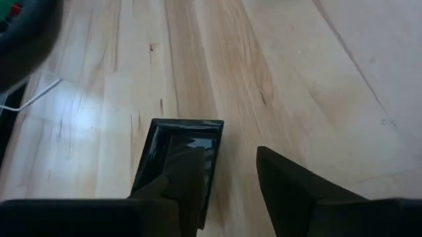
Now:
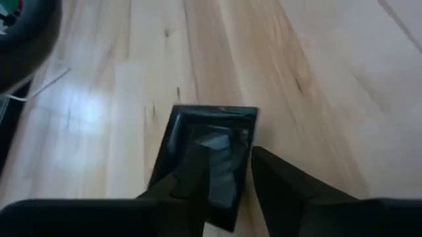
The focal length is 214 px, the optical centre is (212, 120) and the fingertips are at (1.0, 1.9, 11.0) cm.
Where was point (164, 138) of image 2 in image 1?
[144, 148]
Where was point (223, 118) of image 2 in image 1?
[195, 130]
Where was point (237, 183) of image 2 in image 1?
[208, 186]
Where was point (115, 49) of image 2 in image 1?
[104, 62]
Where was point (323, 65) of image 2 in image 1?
[284, 80]
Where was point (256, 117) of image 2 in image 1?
[223, 129]
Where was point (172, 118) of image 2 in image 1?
[151, 130]
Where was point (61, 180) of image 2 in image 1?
[54, 184]
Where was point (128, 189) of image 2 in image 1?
[117, 192]
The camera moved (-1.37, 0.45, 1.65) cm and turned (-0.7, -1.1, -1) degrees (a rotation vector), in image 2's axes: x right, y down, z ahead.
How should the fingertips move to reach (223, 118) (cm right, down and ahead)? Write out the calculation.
In image 1: (195, 130)
Lens distortion: small
With the camera's turn undone = (195, 130) rotated by (0.7, 1.1, 1) degrees = (199, 127)
Parallax in x = 199 − 223 = -24 px
Pixels from centre = 199 − 212 = -13 px
Depth = (focal length × move right − pixels from centre × move ahead) / parallax = (214 × (-1.37) − (-13) × 1.65) / (-24) = (-293.18 − (-21.45)) / (-24) = -271.73 / (-24) = 11.3 cm
Right of the camera = (x − centre x) × depth / focal length = (223 − 212) × 11.3 / 214 = 0.6 cm
Down from the camera = (y − centre y) × depth / focal length = (118 − 120) × 11.3 / 214 = -0.1 cm
Offset = (right, down, depth) − fingertips = (0.6, -0.1, 11.3) − (1.0, 1.9, 11.0) = (-0.4, -2.0, 0.3) cm
Would the fingertips close on that exact spot? maybe
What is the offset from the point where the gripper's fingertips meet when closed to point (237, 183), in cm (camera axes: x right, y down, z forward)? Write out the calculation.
In image 1: (208, 186)
Lens distortion: small
With the camera's turn undone = (208, 186) rotated by (0.7, 1.1, 1) degrees = (211, 183)
Parallax in x = 211 − 237 = -26 px
Pixels from centre = 211 − 212 = -1 px
Depth = (focal length × move right − pixels from centre × move ahead) / parallax = (214 × (-1.37) − (-1) × 1.65) / (-26) = (-293.18 − (-1.65)) / (-26) = -291.53 / (-26) = 11.2 cm
Right of the camera = (x − centre x) × depth / focal length = (237 − 212) × 11.2 / 214 = 1.3 cm
Down from the camera = (y − centre y) × depth / focal length = (183 − 120) × 11.2 / 214 = 3.3 cm
Offset = (right, down, depth) − fingertips = (1.3, 3.3, 11.2) − (1.0, 1.9, 11.0) = (0.3, 1.4, 0.2) cm
Would the fingertips close on that exact spot? maybe
